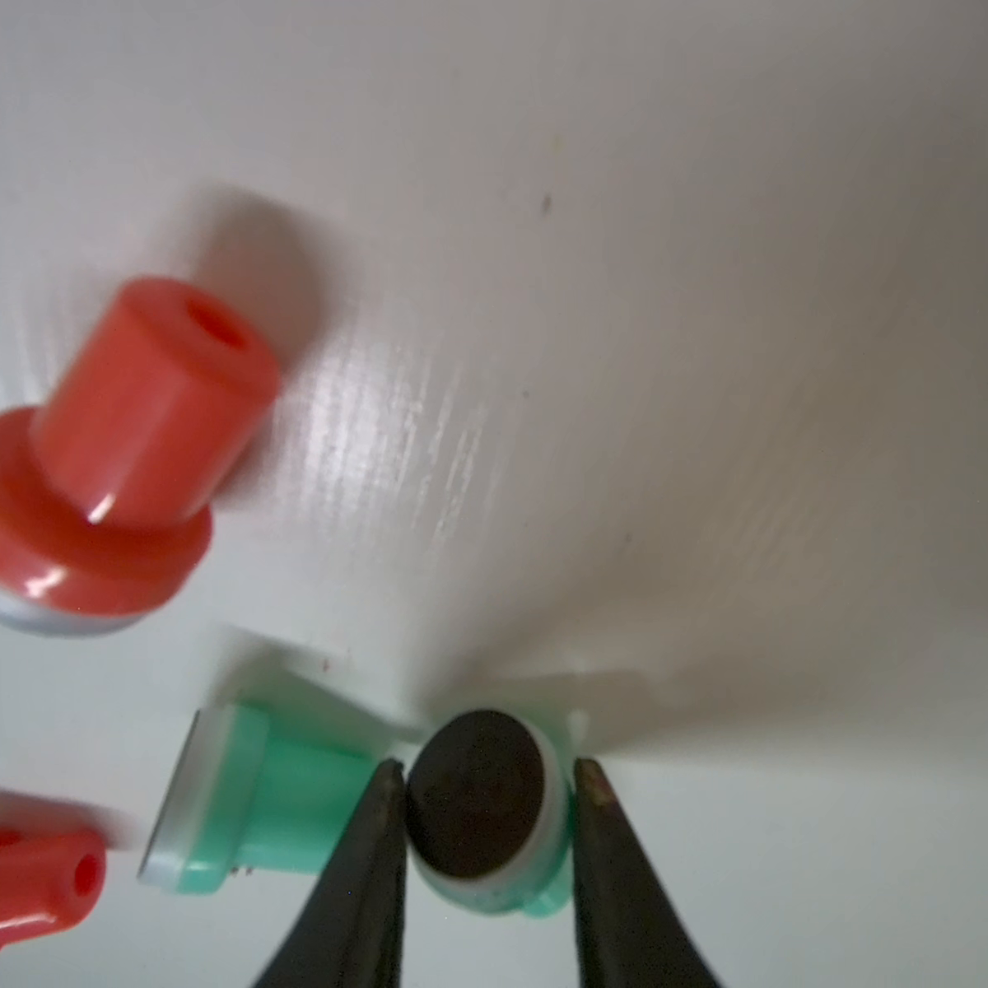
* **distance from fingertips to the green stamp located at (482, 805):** 0.7 cm
